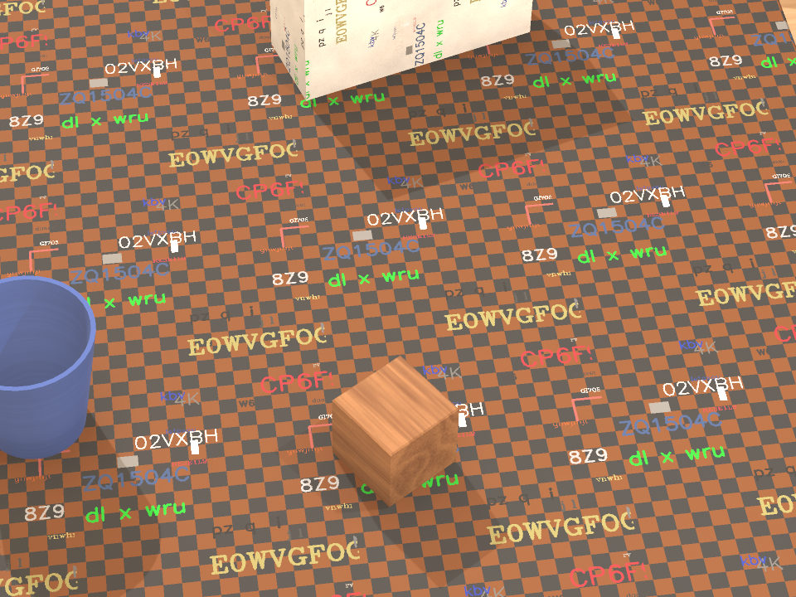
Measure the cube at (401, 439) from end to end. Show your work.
Real span ≈ 7.2 cm
Endpoints: (361, 381), (429, 479)
Apparent span = √((429 - 361)² + (479 - 381)²) = 119 px
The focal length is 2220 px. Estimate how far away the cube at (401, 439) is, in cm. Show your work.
Depth = focal length × real span / apparent span = 2220 × 7.2 / 119 = 134.3 cm
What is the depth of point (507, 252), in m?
1.449
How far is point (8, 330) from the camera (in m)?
1.338
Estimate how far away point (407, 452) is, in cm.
128.8
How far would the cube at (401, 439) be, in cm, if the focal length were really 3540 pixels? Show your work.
Depth = focal length × real span / apparent span = 3540 × 7.2 / 119 = 214.2 cm
